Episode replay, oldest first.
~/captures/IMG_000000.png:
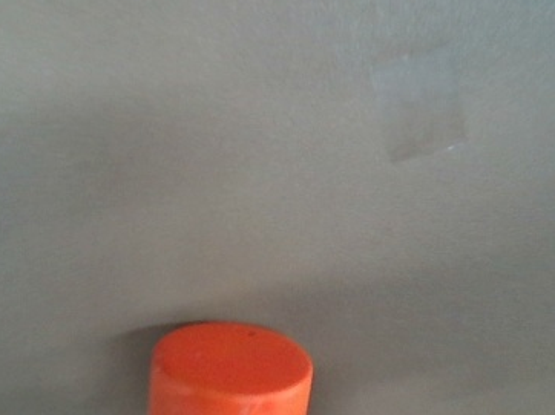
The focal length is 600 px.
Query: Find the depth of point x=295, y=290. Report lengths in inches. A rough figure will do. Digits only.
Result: 7
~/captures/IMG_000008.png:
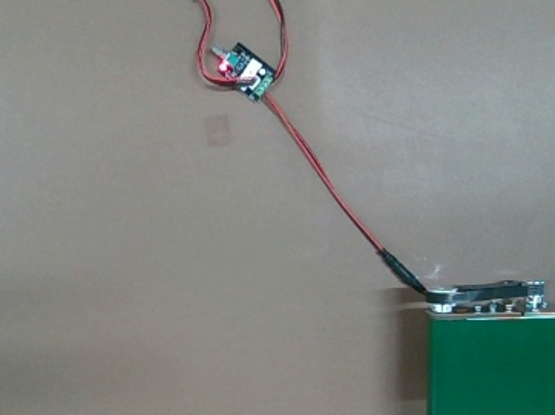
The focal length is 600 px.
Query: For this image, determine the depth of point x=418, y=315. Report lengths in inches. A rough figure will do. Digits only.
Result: 24
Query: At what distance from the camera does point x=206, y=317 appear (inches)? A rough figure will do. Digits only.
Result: 23
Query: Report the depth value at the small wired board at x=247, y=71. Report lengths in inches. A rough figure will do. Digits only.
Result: 23
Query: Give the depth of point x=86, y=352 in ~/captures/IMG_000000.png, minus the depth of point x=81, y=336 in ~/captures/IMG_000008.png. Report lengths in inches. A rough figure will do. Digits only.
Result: -15
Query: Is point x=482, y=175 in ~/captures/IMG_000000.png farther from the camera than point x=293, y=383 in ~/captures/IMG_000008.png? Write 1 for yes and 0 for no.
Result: 0
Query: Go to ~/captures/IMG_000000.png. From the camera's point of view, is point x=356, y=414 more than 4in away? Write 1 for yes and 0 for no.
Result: 1
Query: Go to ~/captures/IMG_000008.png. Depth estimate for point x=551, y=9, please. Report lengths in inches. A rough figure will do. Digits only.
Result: 24
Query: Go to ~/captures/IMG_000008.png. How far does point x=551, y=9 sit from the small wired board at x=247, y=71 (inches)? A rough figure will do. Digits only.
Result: 12
